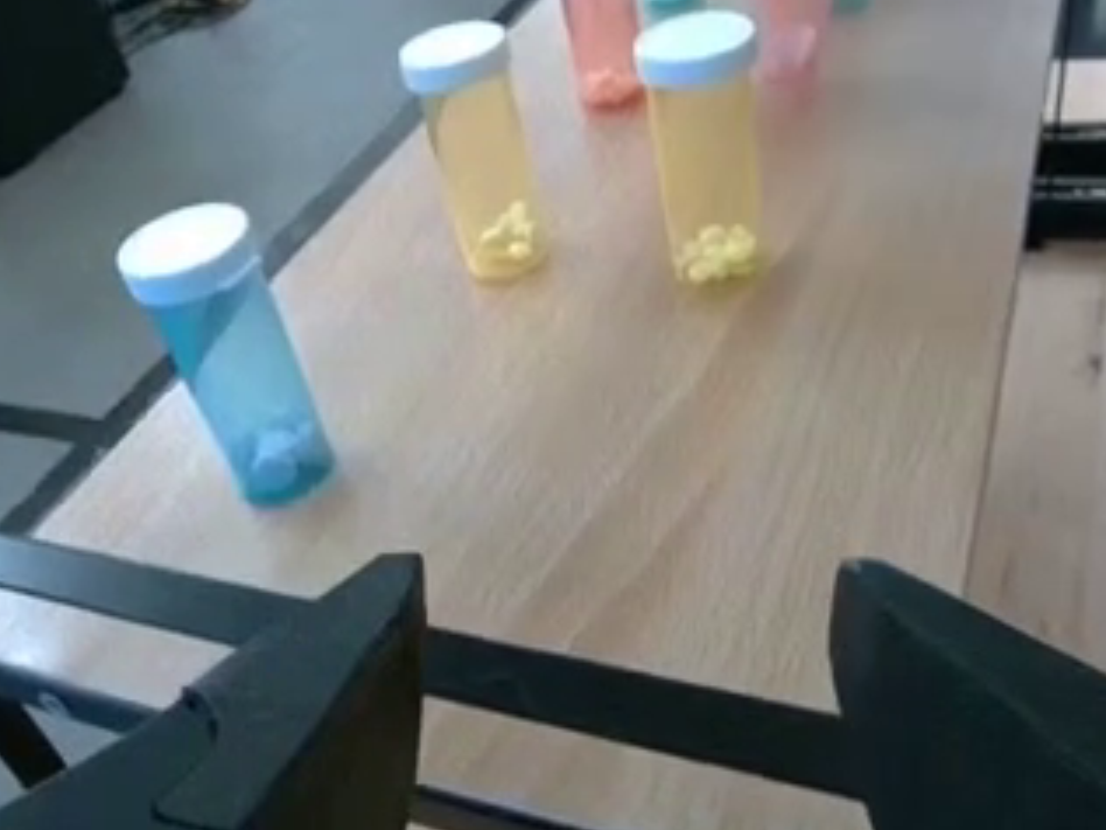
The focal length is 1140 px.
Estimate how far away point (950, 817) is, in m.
0.083
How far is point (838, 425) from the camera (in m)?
0.229
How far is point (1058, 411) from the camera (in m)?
0.419
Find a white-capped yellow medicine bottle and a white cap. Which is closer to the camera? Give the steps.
White-capped yellow medicine bottle: at (456, 54), depth: about 26.5 cm
White cap: at (691, 50), depth: about 23.9 cm
Comparison: 23.9 < 26.5
Closer: white cap
